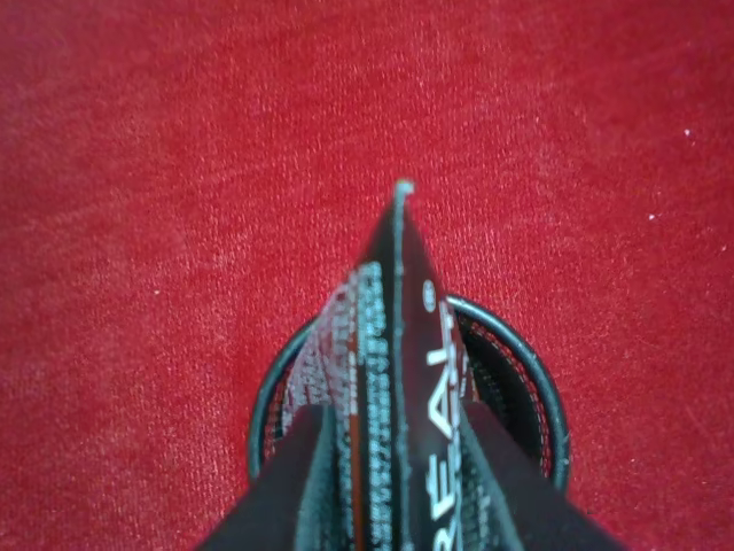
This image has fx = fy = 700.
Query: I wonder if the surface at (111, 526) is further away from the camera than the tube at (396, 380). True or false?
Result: true
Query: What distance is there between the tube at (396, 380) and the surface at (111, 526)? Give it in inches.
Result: 9.3 inches
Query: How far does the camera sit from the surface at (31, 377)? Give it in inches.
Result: 11.6 inches
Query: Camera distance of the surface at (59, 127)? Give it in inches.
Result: 12.4 inches
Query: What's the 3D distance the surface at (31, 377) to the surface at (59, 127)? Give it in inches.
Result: 4.3 inches
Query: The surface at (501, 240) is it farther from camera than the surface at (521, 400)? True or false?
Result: true
